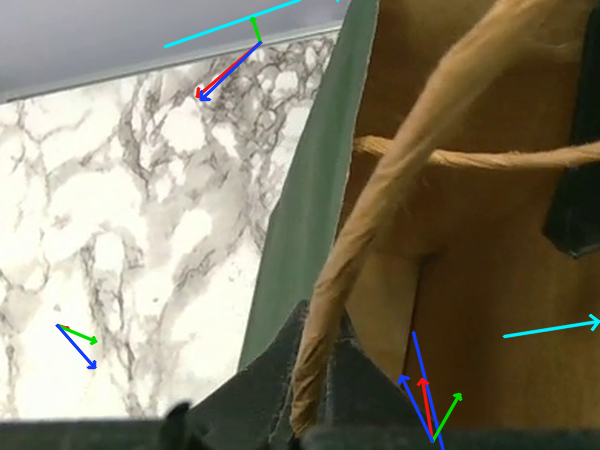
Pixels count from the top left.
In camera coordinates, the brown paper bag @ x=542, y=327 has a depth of 0.22 m.
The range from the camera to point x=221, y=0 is 0.57 m.
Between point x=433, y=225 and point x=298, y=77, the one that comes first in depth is point x=433, y=225.
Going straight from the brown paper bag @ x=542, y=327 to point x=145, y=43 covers 0.50 m.
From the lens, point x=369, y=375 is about 0.10 m away.
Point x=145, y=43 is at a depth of 0.61 m.
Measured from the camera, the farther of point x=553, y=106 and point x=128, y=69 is point x=128, y=69.
